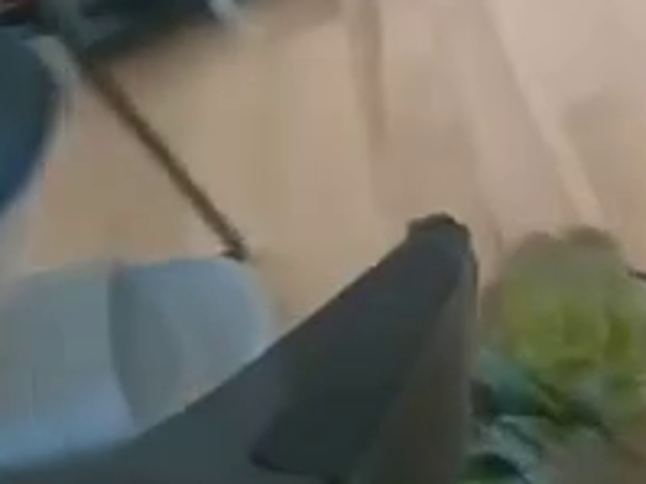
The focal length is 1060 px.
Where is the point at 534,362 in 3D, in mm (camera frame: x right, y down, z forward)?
(63, 35, 312)

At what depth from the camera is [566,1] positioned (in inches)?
20.74

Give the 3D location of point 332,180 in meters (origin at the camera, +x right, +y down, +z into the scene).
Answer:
(0.007, -0.031, 0.523)

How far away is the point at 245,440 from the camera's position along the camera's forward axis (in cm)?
6.8

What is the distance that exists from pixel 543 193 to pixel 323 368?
1.297 feet

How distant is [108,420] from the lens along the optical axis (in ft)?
1.451

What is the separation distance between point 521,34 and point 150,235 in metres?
0.212

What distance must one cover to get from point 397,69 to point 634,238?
0.597ft

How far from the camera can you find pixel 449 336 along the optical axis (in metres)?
0.090

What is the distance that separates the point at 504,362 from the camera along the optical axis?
1.027 ft

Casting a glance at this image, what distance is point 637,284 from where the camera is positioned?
321 mm

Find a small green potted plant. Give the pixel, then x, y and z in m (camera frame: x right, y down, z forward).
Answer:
[579, 394], at (0.074, 0.044, 0.300)

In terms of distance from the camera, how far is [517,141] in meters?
0.484

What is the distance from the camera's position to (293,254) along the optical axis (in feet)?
1.655

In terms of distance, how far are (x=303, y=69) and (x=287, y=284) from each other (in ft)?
0.483
